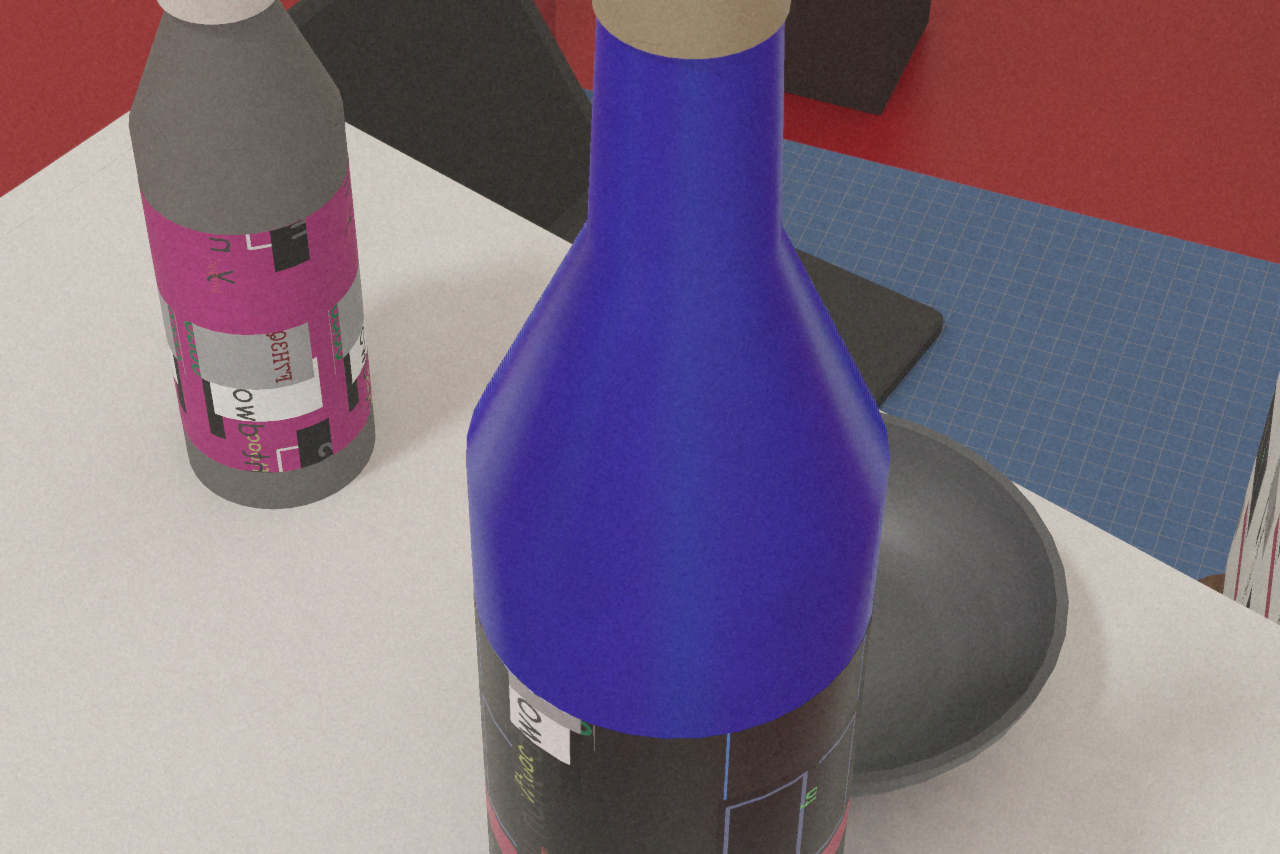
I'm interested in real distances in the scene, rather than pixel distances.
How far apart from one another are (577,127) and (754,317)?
971 mm

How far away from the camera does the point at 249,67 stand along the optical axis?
1.913 ft

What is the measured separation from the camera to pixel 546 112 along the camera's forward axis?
1340 mm

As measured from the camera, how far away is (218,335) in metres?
0.631

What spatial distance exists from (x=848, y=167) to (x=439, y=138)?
25.4cm

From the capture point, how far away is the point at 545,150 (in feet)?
4.387

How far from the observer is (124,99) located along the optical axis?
97.70 inches

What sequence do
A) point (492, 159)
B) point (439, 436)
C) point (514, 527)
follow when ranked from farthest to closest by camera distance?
point (492, 159) → point (439, 436) → point (514, 527)

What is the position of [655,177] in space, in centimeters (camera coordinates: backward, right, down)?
(-37.6, 0.2, -3.8)

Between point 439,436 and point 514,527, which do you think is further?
point 439,436

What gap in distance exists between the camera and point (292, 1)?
8.526ft

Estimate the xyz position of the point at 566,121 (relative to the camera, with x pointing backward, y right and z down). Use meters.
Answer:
(-1.349, -0.040, -0.168)

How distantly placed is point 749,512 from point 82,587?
0.990ft

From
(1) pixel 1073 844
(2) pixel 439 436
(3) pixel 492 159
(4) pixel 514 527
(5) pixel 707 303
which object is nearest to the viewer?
(5) pixel 707 303

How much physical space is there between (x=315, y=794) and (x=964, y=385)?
0.725 m

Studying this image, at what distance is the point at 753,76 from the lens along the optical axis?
0.366 m

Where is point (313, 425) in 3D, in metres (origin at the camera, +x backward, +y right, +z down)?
(-0.659, -0.088, 0.000)

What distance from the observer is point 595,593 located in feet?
1.361

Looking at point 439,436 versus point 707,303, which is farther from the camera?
point 439,436

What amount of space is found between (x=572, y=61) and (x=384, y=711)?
1954 millimetres

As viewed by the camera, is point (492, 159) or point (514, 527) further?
point (492, 159)

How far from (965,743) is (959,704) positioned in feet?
0.129

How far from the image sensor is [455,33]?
1298mm
